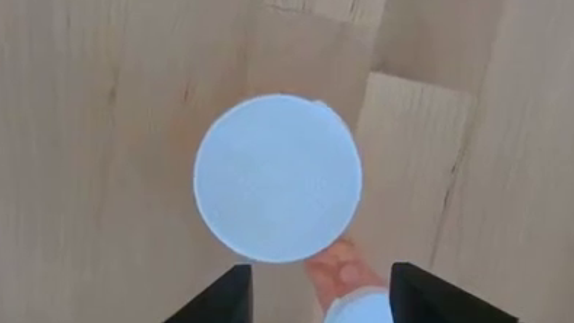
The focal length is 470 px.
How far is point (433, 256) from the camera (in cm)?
20.3
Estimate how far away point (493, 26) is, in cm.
18.4
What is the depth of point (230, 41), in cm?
17.7
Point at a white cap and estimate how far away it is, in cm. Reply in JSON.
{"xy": [278, 163], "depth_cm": 12.1}
